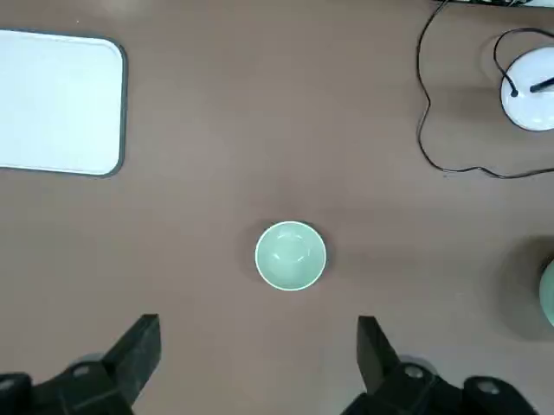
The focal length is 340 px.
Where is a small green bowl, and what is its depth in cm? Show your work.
Position in the image: (291, 254)
Edges: (254, 255), (325, 255)
Size in pixels = 325 − 254 = 71 px
Real size ≈ 12.7 cm
Depth = focal length × real size ÷ size in pixels = 340 × 12.7 ÷ 71 = 60.8 cm
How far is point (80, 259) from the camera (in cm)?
63.5
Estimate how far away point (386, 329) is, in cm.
63.5
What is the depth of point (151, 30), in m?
0.592
